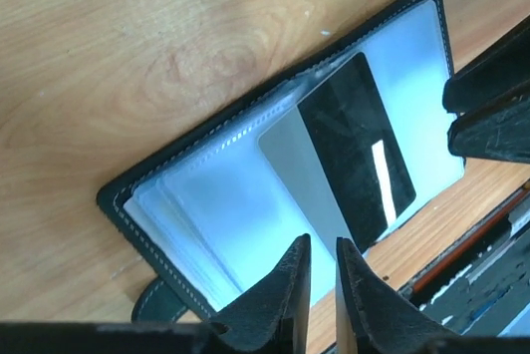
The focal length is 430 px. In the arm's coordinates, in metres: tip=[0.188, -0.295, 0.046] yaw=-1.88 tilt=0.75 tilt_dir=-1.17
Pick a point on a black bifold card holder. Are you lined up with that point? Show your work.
Black bifold card holder: pixel (320, 159)
Spot straight below the gripper: (282, 216)
Error right in the picture ≈ 0.016 m
Error up in the picture ≈ 0.021 m
Picture right, in the arm's axes = (cos(yaw), sin(yaw)) = (cos(-1.88), sin(-1.88)) = (-0.304, -0.953)
Picture up, in the arm's axes = (-sin(yaw), cos(yaw)) = (0.953, -0.304)
Move = error right × picture right + error up × picture up = 0.016 × (-0.304, -0.953) + 0.021 × (0.953, -0.304) = (0.015, -0.022) m
Target = tip + move = (0.188, -0.295) + (0.015, -0.022) = (0.203, -0.317) m
Length of the move = √(0.015² + (-0.022)²) = 0.027 m
Lined up (within 0.02 m)? 0.027 ≥ 0.02, so no
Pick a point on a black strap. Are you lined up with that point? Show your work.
Black strap: pixel (158, 306)
Spot straight below the gripper: (282, 216)
Error right in the picture ≈ -0.049 m
Error up in the picture ≈ -0.027 m
Picture right, in the arm's axes = (cos(yaw), sin(yaw)) = (cos(-1.88), sin(-1.88)) = (-0.304, -0.953)
Picture up, in the arm's axes = (-sin(yaw), cos(yaw)) = (0.953, -0.304)
Move = error right × picture right + error up × picture up = -0.049 × (-0.304, -0.953) + (-0.027) × (0.953, -0.304) = (-0.011, 0.055) m
Target = tip + move = (0.188, -0.295) + (-0.011, 0.055) = (0.177, -0.240) m
Length of the move = √((-0.011)² + 0.055²) = 0.056 m
Lined up (within 0.02 m)? 0.056 ≥ 0.02, so no
